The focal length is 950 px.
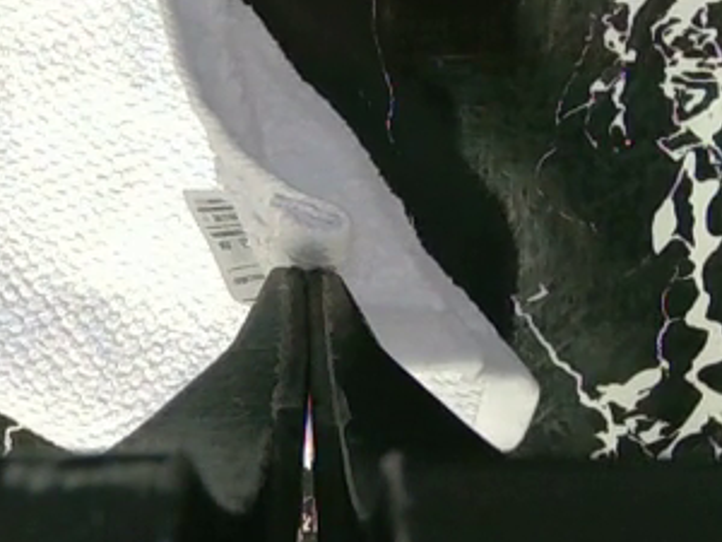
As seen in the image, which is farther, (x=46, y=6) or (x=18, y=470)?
(x=46, y=6)

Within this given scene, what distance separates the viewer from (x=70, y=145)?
25.2 centimetres

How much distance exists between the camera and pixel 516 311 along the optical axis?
0.922 ft

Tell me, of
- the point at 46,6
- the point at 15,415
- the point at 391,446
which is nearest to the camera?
the point at 391,446

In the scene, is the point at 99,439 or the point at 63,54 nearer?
the point at 63,54

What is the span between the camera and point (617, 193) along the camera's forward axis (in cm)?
26.3

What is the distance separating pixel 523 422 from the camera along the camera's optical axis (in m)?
0.272

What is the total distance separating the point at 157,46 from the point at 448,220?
0.309ft

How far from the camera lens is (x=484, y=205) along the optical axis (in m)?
0.267

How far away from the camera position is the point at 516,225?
269 mm

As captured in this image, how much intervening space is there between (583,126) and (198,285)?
115 mm

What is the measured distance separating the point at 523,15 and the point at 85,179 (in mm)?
126

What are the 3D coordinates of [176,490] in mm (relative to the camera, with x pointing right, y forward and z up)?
(-8, 39, -9)

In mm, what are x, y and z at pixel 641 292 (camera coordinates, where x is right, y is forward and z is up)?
(80, 276, -6)

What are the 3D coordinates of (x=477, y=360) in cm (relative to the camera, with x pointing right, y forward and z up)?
(3.1, 26.0, -2.3)

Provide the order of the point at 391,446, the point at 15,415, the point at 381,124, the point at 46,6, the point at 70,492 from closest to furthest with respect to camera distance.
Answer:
the point at 70,492 < the point at 391,446 < the point at 46,6 < the point at 381,124 < the point at 15,415

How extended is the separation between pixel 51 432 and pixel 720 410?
200mm

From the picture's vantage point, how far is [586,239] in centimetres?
27.0

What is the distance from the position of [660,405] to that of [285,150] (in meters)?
0.143

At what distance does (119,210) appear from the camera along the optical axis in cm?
25.9

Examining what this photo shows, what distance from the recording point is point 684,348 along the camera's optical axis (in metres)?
0.284

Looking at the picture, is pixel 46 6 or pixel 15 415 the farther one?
pixel 15 415

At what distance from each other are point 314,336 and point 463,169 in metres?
0.154
